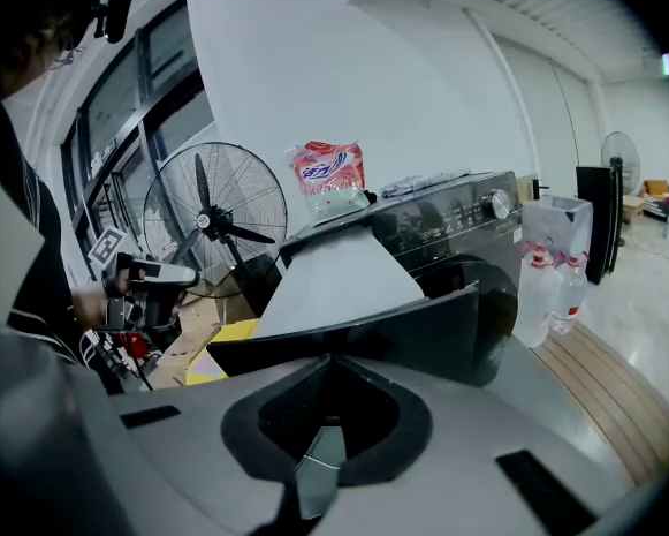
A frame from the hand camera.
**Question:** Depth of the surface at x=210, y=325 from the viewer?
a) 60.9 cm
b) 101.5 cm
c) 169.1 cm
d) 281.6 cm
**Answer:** b

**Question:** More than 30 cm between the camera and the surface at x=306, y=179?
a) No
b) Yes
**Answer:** b

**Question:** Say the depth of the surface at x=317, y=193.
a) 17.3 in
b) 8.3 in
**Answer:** a

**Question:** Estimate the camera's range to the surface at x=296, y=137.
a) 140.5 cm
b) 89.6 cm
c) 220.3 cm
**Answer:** b

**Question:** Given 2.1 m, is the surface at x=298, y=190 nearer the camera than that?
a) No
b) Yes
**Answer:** b

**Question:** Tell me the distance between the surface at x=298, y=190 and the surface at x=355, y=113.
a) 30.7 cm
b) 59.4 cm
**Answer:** b

